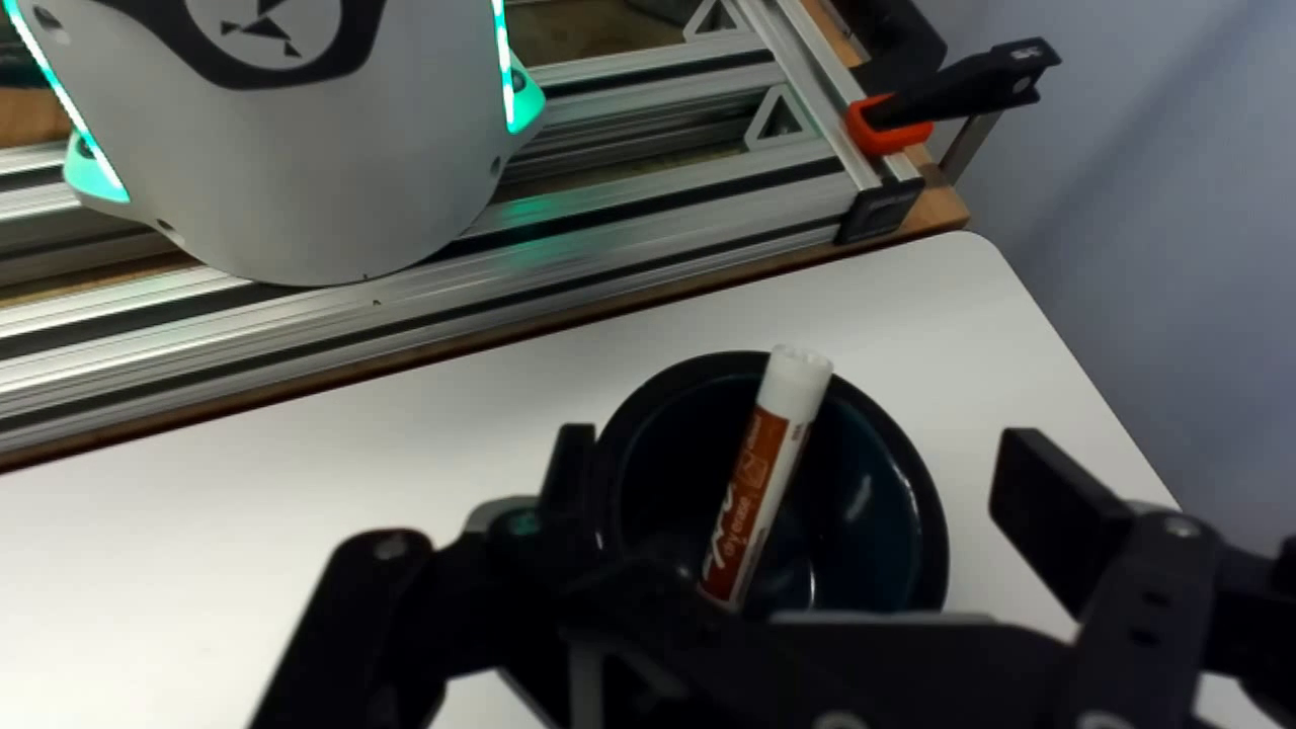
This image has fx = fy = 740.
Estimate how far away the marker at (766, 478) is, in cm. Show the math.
True span ≈ 1.7 cm
Endpoints: (734, 467), (787, 486)
Span in pixels = √((787 - 734)² + (486 - 467)²) = 56 px
Distance from the camera = focal length · true span / span in pixels = 740 · 1.7 / 56 = 22.5 cm
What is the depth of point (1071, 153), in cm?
111.4
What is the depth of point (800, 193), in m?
0.343
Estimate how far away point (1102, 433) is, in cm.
34.2
